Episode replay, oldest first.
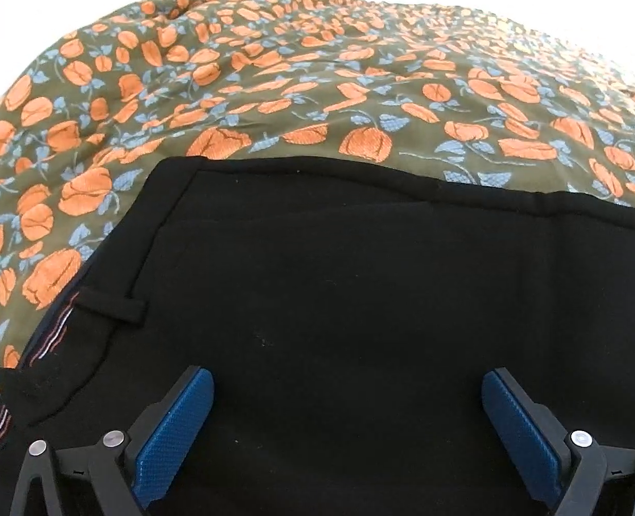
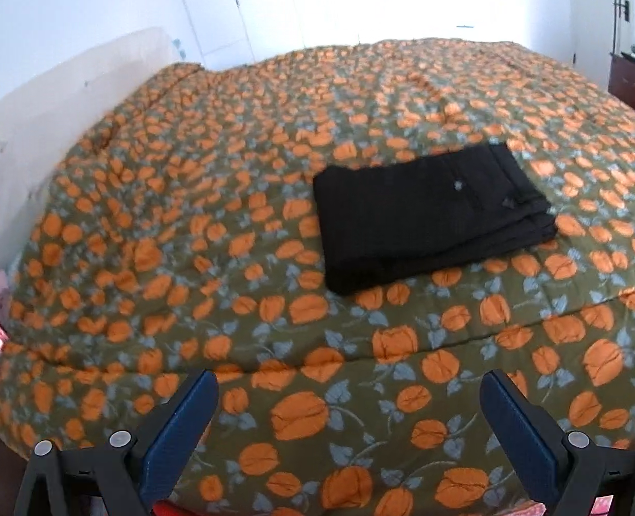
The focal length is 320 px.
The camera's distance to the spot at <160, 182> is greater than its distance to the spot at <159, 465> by 63.5cm.
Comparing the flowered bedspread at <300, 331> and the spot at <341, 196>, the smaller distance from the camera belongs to the flowered bedspread at <300, 331>.
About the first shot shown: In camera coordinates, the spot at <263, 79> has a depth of 32.8cm.
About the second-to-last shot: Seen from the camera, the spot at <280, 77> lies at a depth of 32.1cm.
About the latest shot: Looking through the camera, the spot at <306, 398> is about 27.6cm away.
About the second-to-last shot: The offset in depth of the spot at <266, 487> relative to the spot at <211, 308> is -4.0cm.
